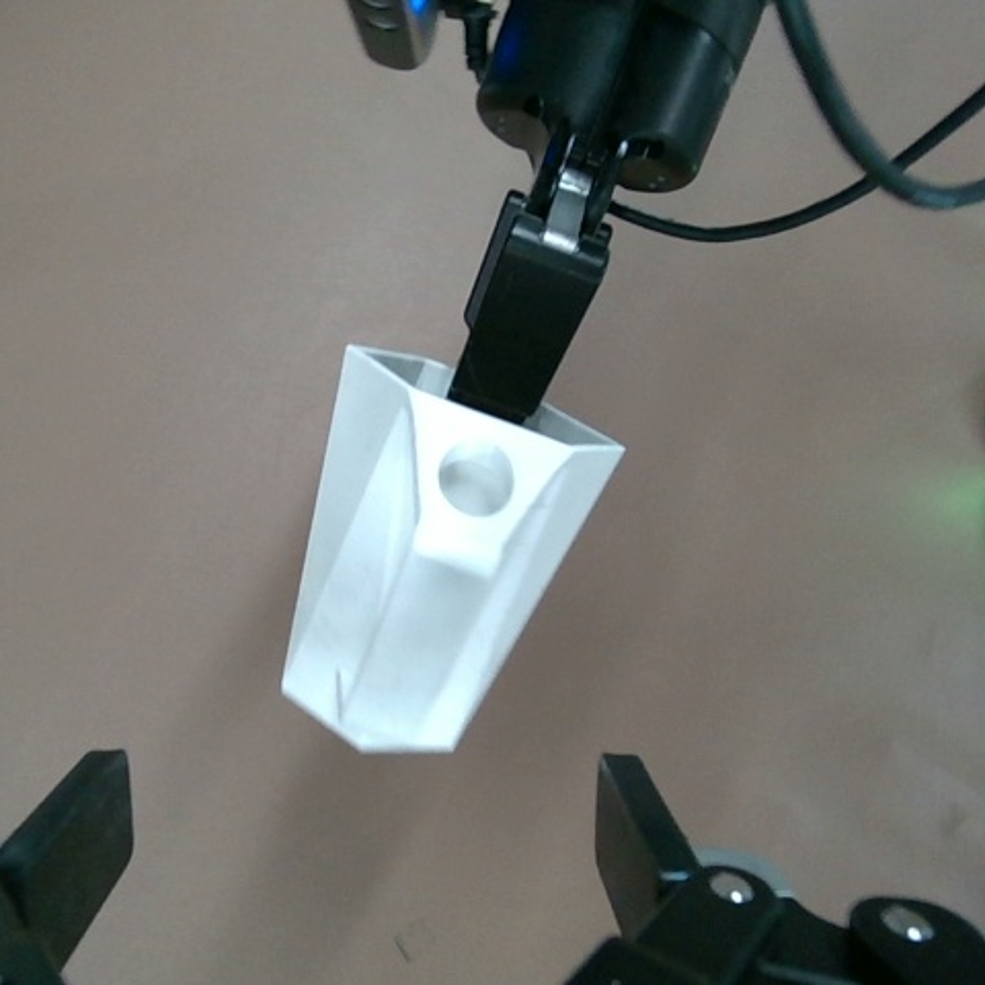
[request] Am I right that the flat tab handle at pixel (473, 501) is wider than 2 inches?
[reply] yes
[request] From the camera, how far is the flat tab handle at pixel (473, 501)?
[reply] ~11.2 inches
